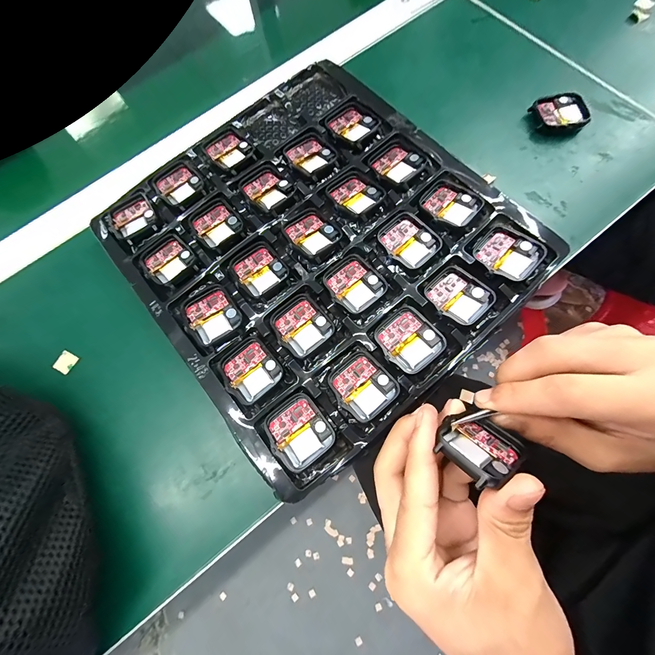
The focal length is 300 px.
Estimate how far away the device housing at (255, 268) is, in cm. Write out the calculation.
Endpoints: (241, 286), (277, 257)
Actual span ≈ 3.6 cm
Span in pixels = √((277 − 241)² + (286 − 257)²) = 46 px
Distance = focal length × actual span ÷ span in pixels = 300 × 3.6 ÷ 46 = 23.5 cm
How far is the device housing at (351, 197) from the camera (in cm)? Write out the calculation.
Endpoints: (336, 205), (369, 181)
Actual span ≈ 3.3 cm
Span in pixels = √((369 − 336)² + (205 − 181)²) = 41 px
Distance = focal length × actual span ÷ span in pixels = 300 × 3.3 ÷ 41 = 24.1 cm
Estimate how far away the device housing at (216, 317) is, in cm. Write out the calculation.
Endpoints: (190, 328), (229, 299)
Actual span ≈ 3.7 cm
Span in pixels = √((229 − 190)² + (328 − 299)²) = 49 px
Distance = focal length × actual span ÷ span in pixels = 300 × 3.7 ÷ 49 = 22.7 cm
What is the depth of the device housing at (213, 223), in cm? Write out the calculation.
Endpoints: (199, 238), (235, 214)
Actual span ≈ 3.6 cm
Span in pixels = √((235 − 199)² + (238 − 214)²) = 43 px
Distance = focal length × actual span ÷ span in pixels = 300 × 3.6 ÷ 43 = 25.1 cm
